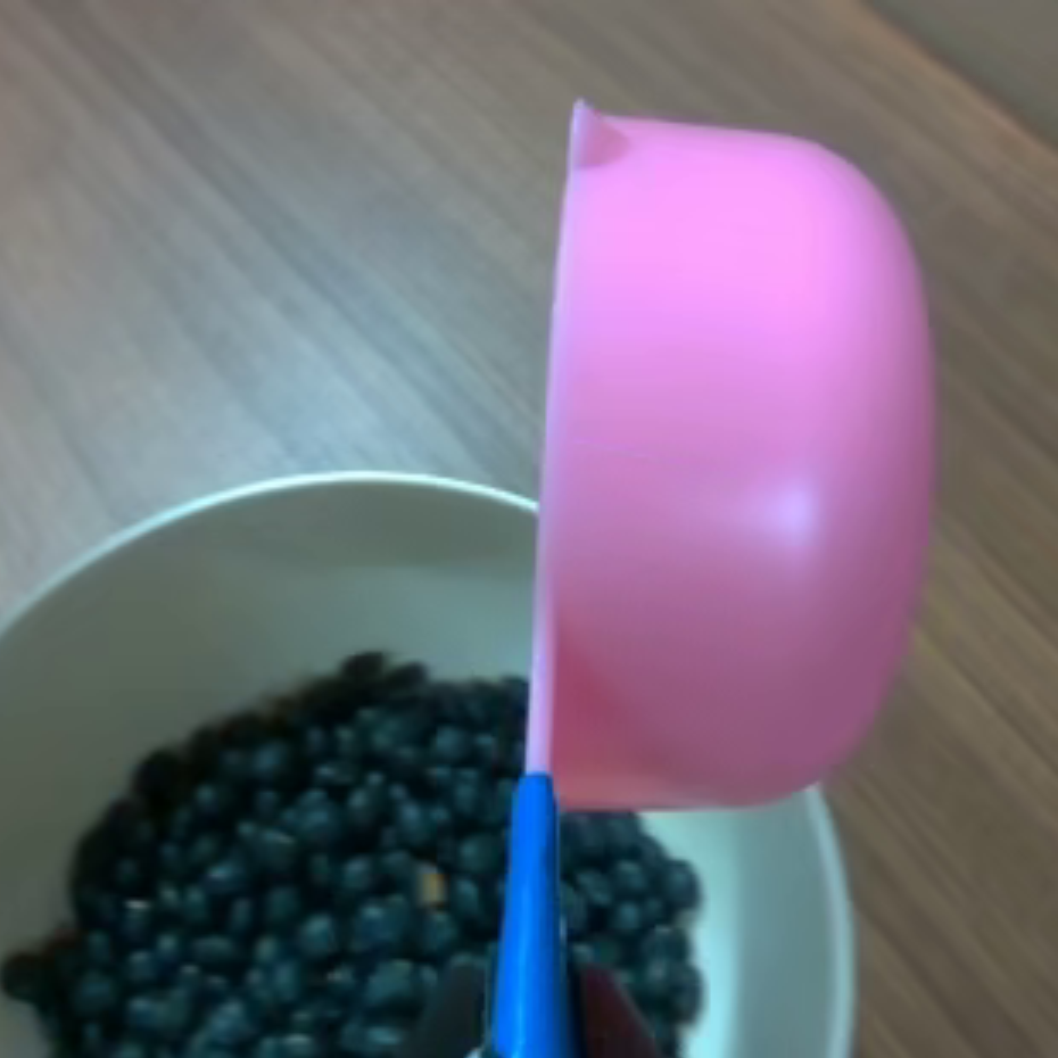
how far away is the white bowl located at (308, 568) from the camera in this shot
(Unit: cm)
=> 23.0 centimeters, roughly.
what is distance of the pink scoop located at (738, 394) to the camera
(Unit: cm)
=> It's roughly 10.2 centimeters from the lens.
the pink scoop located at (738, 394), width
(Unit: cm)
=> Somewhere near 3.7 centimeters.
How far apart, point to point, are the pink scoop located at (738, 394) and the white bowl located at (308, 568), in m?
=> My estimate is 0.144 meters.
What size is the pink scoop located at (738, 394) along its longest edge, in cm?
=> I make the pink scoop located at (738, 394) about 7.0 centimeters.
